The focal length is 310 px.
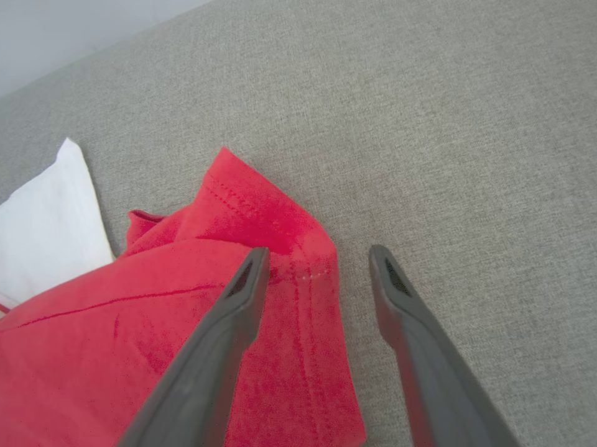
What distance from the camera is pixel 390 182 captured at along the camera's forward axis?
0.158 metres

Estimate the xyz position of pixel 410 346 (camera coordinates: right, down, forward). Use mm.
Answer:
(27, 30, 69)

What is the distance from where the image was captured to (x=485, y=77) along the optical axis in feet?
0.539

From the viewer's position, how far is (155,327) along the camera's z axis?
0.126m

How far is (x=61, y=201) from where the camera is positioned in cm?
22.9

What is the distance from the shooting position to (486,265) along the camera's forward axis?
13.0cm

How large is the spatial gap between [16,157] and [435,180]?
1.094 feet

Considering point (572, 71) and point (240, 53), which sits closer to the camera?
point (572, 71)

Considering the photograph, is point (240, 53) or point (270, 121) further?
point (240, 53)

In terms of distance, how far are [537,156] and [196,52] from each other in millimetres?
249

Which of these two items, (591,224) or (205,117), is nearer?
(591,224)

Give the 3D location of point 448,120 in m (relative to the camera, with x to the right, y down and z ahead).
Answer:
(0.081, -0.056, 0.161)

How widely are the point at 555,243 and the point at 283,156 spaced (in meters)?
0.146

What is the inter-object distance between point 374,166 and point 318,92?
6.6cm

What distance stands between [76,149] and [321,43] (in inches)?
7.78

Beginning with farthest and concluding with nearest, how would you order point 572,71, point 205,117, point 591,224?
point 205,117
point 572,71
point 591,224

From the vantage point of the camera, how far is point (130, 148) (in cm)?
22.9

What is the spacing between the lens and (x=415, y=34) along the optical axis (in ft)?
0.626

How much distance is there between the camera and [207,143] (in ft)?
0.676

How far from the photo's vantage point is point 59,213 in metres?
0.226

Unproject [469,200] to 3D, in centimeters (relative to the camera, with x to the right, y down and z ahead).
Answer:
(8.4, -1.1, 14.2)

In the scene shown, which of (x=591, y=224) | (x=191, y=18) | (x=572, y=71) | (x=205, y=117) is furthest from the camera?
(x=191, y=18)

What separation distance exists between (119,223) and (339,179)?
0.467 ft
